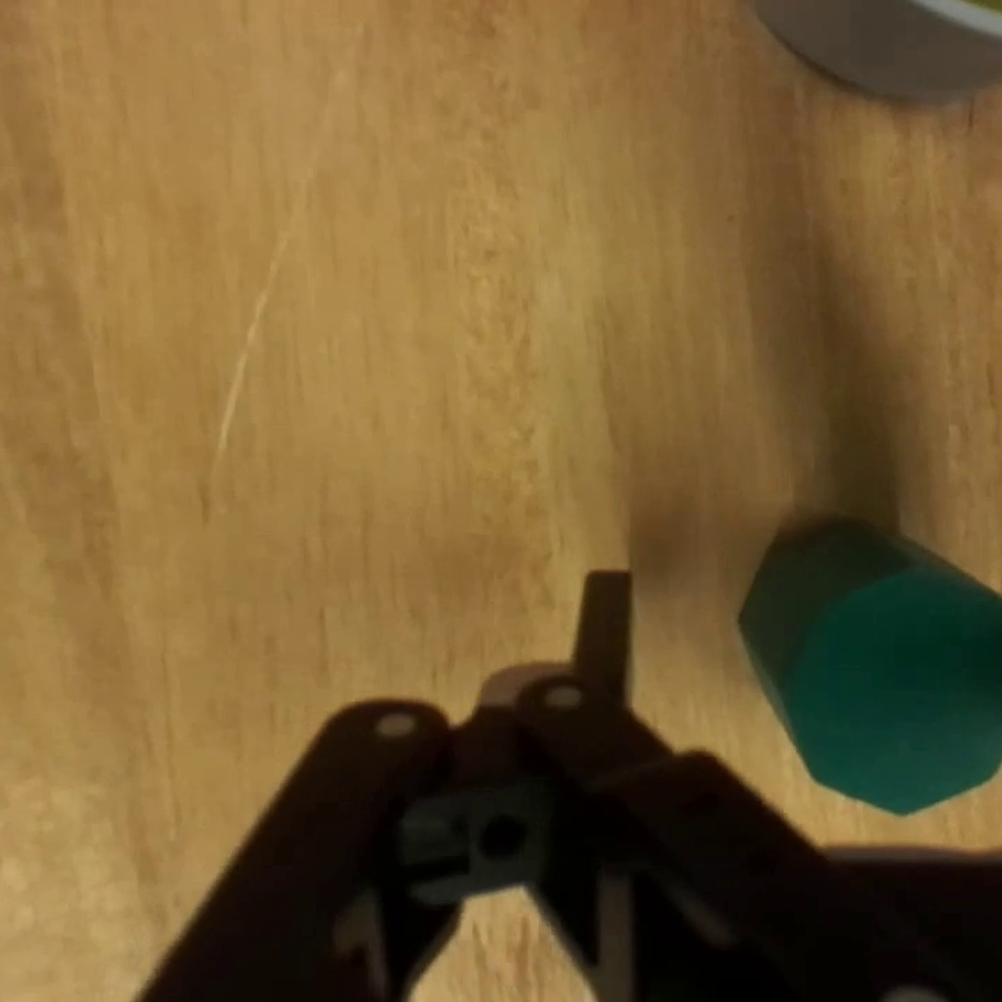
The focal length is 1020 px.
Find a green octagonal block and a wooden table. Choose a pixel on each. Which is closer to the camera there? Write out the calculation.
Green octagonal block: pixel (903, 688), depth ~ 15.1 cm
Wooden table: pixel (387, 347), depth ~ 17.7 cm
Compare the depths: 15.1 < 17.7
Closer to the camera: green octagonal block
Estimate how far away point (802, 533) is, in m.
0.187
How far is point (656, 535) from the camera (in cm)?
18.5
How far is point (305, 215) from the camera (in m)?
0.172
